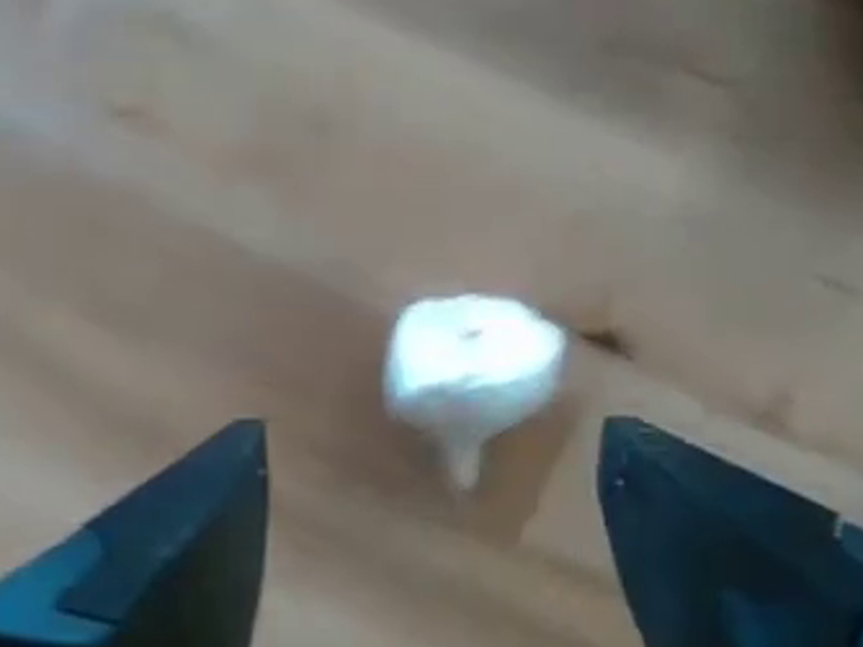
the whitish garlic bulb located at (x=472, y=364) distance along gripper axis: 52 mm.
